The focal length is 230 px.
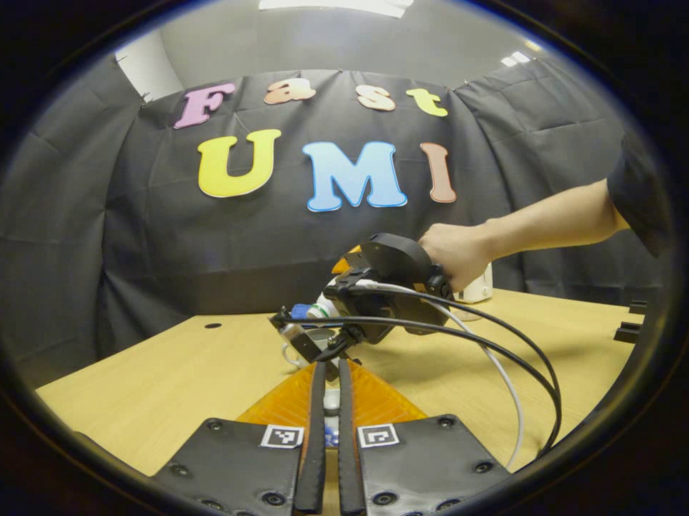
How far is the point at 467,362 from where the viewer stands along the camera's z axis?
0.310 meters

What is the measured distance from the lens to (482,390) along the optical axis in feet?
0.725

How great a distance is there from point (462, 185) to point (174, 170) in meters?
1.266

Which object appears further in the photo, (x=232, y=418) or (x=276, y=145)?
(x=276, y=145)

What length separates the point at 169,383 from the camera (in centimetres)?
25.6

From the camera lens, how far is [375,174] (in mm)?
827

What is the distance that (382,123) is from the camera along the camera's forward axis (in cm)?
85.2

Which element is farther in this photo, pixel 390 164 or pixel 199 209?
pixel 390 164

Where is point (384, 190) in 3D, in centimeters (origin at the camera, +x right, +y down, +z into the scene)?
(15.4, -28.8, 82.7)

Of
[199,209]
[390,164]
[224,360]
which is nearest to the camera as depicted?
[224,360]

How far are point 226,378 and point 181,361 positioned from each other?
151 mm

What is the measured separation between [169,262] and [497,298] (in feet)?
3.949

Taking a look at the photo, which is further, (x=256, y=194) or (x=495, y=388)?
(x=256, y=194)

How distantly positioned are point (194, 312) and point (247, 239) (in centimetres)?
41.2

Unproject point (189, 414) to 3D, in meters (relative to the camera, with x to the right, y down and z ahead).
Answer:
(-0.207, 0.244, 0.185)

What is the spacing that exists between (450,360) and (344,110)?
1.098 metres

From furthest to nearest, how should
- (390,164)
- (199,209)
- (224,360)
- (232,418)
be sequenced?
1. (390,164)
2. (199,209)
3. (224,360)
4. (232,418)

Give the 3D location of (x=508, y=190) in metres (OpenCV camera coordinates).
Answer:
(0.778, -0.364, 0.831)

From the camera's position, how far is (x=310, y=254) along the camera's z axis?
0.786 m

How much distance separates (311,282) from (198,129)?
959 mm

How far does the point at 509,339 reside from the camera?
1.161 feet

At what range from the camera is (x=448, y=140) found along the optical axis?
2.931 ft

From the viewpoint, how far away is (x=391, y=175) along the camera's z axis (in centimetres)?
83.5
